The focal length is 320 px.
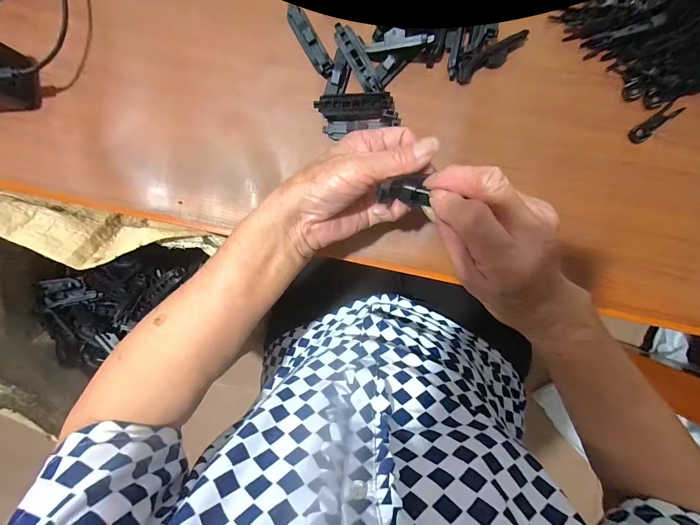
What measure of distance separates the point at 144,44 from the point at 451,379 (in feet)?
1.51

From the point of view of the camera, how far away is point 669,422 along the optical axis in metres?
0.24

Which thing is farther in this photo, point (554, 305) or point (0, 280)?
point (0, 280)

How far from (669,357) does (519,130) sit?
0.90 m

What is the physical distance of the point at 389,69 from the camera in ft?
1.01

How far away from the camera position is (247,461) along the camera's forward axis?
0.22m

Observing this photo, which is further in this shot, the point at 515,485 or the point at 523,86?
the point at 523,86

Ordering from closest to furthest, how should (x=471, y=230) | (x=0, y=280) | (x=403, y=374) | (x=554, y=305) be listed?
1. (x=471, y=230)
2. (x=554, y=305)
3. (x=403, y=374)
4. (x=0, y=280)

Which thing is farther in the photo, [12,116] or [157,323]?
[12,116]

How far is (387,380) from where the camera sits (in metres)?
0.29

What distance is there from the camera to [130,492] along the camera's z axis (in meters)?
0.20

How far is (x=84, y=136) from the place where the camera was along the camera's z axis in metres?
0.33

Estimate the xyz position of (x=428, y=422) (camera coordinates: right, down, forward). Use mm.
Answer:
(66, 135, 267)

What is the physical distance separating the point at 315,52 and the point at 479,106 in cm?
17.3

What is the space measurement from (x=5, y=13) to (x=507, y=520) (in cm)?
62.7

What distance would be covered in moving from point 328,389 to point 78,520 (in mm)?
173

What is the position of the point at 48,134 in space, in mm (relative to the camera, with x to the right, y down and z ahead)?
(-314, -133, 331)

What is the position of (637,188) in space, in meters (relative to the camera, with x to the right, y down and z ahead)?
(0.287, -0.073, 0.318)

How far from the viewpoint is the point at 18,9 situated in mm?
327

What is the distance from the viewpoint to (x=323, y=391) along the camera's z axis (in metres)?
0.28

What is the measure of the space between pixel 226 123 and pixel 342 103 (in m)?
0.12

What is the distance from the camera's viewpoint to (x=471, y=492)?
8.13 inches

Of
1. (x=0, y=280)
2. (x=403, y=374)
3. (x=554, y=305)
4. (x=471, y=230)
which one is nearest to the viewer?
(x=471, y=230)
